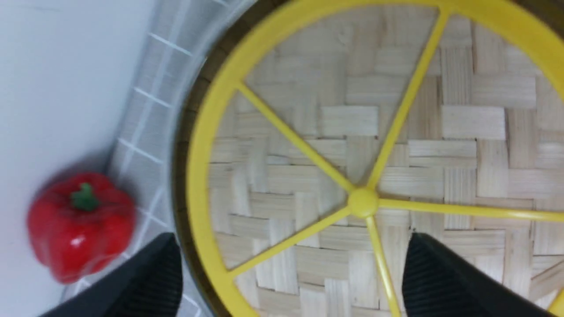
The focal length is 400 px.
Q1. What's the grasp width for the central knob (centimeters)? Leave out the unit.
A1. 1.5

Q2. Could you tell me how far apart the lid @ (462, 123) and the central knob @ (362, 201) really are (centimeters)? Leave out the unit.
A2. 5.9

